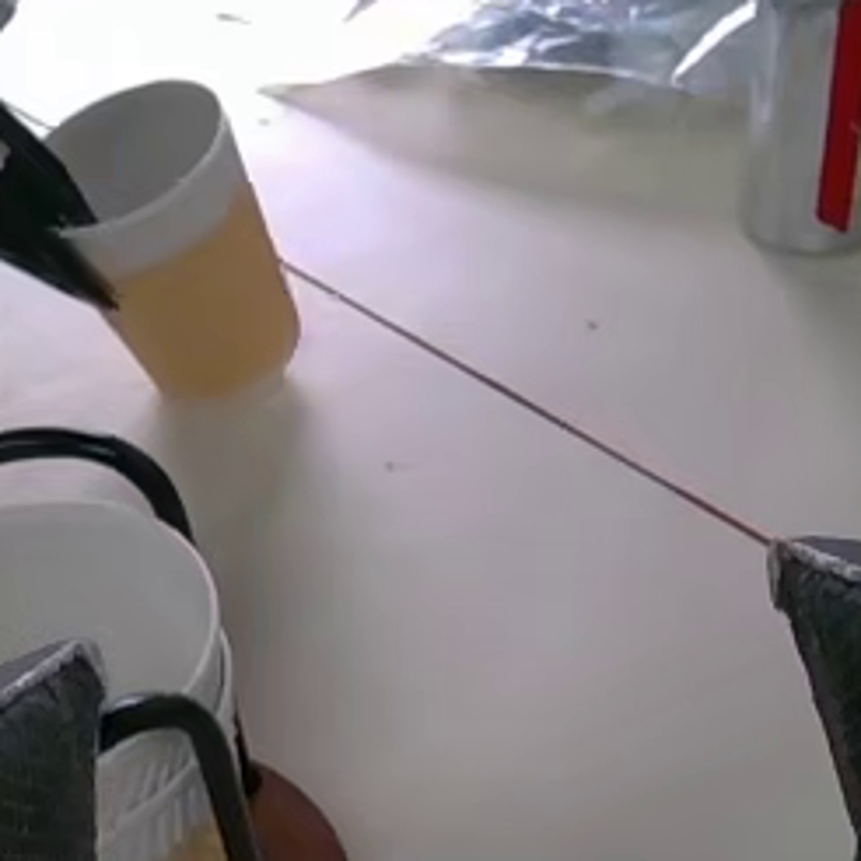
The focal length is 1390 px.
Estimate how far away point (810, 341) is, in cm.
44.2
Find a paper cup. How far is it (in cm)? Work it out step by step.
Pixel: (204, 313)
Edge pixels: (118, 97), (227, 393)
Size in pixels = √((227 - 118)² + (393 - 97)²) = 315 px
Real size ≈ 9.7 cm
Distance = focal length × real size / size in pixels = 1390 × 9.7 / 315 = 42.8 cm
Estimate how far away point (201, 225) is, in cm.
40.3
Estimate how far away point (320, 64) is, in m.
0.610
